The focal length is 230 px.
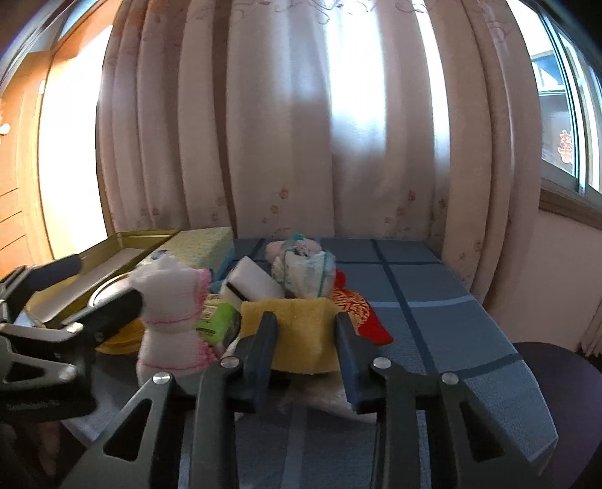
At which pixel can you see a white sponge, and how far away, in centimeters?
(256, 284), 20.7 centimeters

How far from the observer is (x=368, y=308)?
194 mm

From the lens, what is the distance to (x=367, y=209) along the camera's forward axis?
16.39 inches

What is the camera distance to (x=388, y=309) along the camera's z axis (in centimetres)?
23.7

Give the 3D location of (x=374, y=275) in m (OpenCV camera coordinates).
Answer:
(0.095, 0.023, 0.307)

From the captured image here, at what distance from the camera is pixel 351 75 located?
305 millimetres

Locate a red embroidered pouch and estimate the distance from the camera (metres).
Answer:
[358,309], 0.190 metres

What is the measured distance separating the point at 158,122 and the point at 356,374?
20.19 inches

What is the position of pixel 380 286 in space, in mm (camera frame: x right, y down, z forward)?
(97, 35, 281)

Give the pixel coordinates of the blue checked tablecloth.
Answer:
(433, 301)

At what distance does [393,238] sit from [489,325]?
0.898 feet

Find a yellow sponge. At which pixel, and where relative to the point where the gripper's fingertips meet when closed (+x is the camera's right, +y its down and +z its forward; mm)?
(301, 331), offset (-3, 0, -16)

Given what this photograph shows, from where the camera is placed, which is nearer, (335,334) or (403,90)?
(335,334)

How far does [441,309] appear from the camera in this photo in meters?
0.226

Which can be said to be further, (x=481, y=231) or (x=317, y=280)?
(x=481, y=231)

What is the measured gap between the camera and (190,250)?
0.259 metres

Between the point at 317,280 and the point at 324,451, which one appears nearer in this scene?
the point at 324,451

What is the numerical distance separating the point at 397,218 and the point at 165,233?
0.436 meters

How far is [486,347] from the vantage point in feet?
0.528

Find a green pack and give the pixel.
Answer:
[220, 320]

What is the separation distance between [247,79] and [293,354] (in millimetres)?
427

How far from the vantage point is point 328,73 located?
1.012 ft
